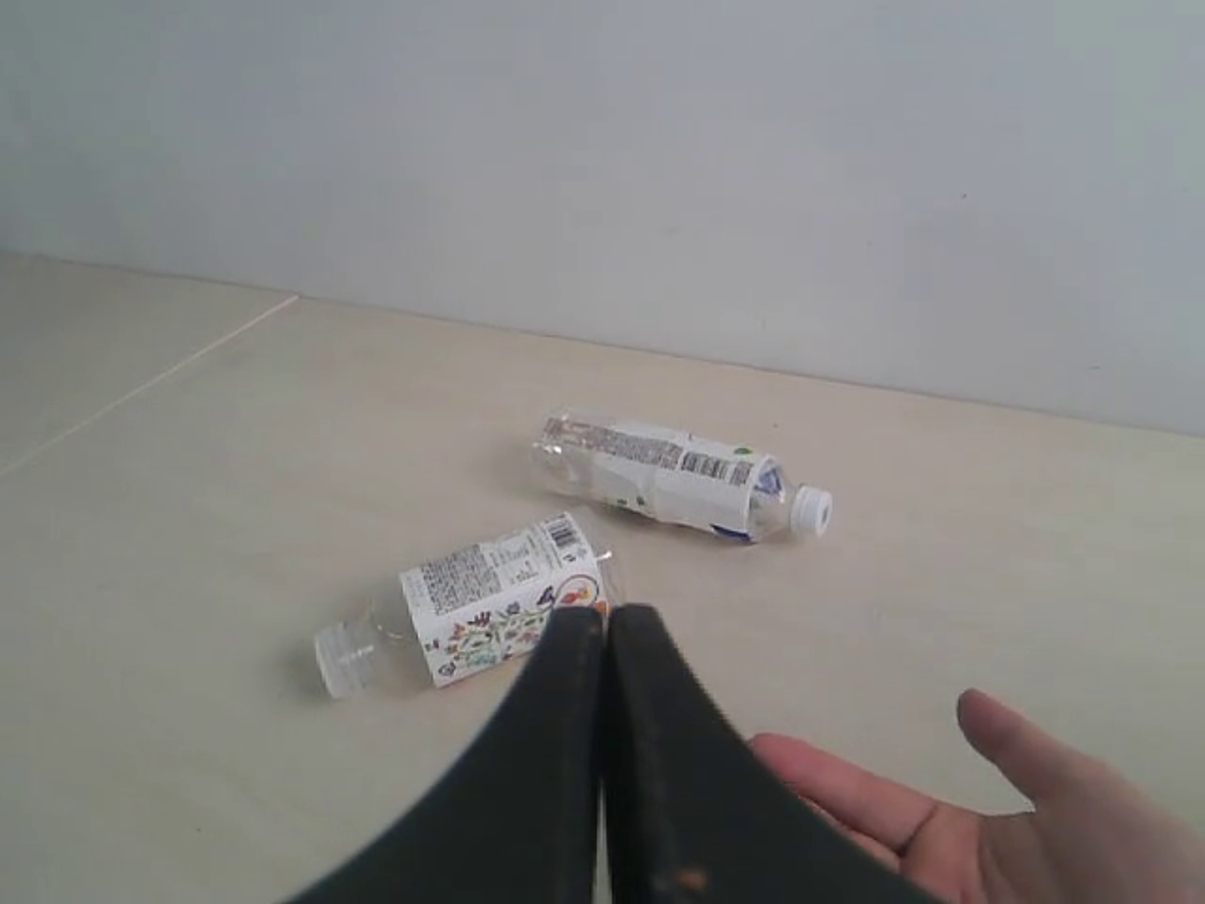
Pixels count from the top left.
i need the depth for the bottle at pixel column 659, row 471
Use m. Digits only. 0.617
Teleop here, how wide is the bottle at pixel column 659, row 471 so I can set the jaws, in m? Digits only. 0.059
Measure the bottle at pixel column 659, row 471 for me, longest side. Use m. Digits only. 0.218
